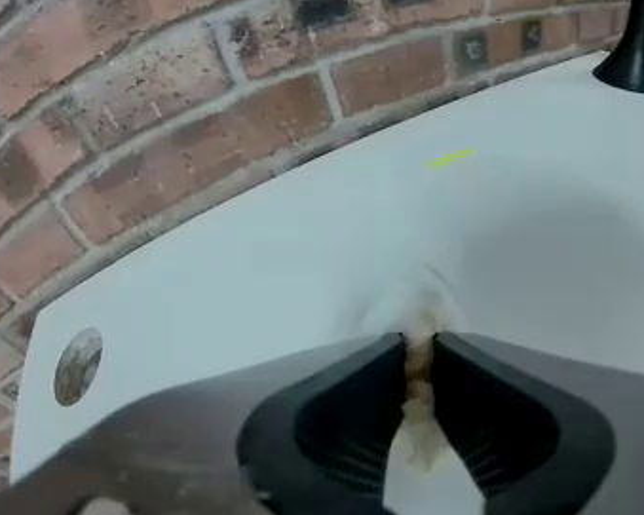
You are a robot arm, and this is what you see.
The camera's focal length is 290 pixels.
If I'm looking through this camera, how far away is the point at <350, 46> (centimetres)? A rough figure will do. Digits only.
19
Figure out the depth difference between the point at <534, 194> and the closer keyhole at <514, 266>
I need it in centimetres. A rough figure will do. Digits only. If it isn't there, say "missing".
missing
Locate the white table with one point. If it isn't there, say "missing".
<633, 247>
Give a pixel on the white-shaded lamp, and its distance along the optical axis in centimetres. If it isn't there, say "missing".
missing
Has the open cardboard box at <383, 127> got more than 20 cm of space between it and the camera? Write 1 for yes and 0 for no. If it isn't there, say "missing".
missing
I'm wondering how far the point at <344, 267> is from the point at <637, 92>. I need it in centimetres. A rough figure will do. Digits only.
36
